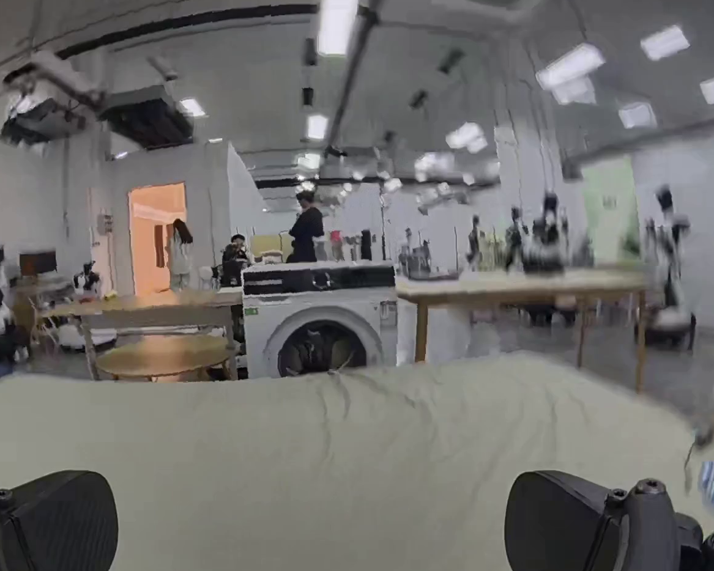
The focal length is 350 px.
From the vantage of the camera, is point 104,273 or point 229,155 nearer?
point 104,273

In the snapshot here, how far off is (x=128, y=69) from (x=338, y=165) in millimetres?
5411

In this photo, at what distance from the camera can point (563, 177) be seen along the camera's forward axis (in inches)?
238.73

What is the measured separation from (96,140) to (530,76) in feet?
27.565

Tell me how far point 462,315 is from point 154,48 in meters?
7.183

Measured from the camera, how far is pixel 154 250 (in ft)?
20.510

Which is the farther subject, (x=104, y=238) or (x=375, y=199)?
(x=375, y=199)

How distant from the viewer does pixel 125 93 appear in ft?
12.771

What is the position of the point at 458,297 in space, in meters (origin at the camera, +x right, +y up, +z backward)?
(0.404, -0.044, -1.351)

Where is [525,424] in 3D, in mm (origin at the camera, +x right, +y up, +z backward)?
(324, -252, -575)

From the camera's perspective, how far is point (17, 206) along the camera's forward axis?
3.458 m

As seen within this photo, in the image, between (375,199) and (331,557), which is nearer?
(331,557)

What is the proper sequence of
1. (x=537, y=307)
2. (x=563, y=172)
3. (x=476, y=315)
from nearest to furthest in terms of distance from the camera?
1. (x=537, y=307)
2. (x=476, y=315)
3. (x=563, y=172)

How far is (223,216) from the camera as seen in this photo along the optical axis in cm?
583.1

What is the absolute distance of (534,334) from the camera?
3.624 metres

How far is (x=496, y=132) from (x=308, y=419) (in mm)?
7299

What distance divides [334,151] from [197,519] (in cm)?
891.7

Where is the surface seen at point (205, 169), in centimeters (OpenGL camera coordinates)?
(-269.2, 215.0, -569.1)

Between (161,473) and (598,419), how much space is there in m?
0.793

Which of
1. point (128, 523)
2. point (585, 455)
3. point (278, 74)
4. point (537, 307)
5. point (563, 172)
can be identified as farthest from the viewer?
point (278, 74)

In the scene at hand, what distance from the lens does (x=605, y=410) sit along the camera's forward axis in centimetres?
59.1

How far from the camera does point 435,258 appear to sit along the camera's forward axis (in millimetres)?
8120

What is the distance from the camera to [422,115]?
855.2cm
